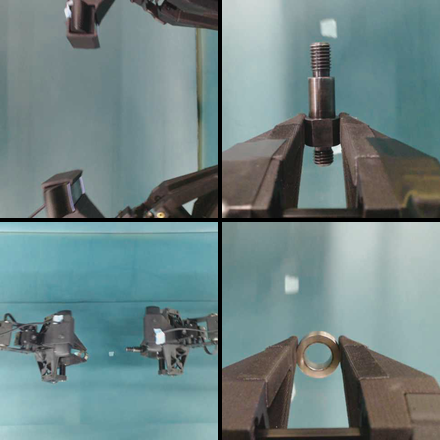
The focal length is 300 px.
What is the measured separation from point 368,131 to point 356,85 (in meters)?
0.127

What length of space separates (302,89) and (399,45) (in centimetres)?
8.6

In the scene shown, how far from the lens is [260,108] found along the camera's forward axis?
23.6 centimetres

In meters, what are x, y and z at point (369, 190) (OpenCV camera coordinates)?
(0.009, 0.019, 0.068)

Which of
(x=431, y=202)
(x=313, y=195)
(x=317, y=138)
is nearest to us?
(x=431, y=202)

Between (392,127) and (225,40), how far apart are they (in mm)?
152

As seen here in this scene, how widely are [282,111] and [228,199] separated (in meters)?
0.173

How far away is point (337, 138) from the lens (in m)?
0.154

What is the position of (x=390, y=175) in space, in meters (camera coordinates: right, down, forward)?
(0.015, 0.017, 0.074)

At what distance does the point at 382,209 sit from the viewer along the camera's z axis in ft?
0.205

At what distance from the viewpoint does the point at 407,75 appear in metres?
0.239

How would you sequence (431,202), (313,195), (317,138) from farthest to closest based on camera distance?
(313,195)
(317,138)
(431,202)

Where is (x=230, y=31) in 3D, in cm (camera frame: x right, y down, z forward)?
(-8.2, -6.3, 23.9)

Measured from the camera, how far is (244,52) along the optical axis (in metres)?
0.239

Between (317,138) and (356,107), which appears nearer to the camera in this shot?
(317,138)

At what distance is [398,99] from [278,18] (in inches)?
4.62

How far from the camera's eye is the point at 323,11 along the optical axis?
241 millimetres

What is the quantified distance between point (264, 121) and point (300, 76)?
4.6cm

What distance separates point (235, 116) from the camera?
0.775 ft

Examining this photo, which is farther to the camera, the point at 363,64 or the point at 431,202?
the point at 363,64

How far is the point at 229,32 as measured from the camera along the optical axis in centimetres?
23.9

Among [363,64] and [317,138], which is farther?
[363,64]

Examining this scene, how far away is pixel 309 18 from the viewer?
0.789 feet
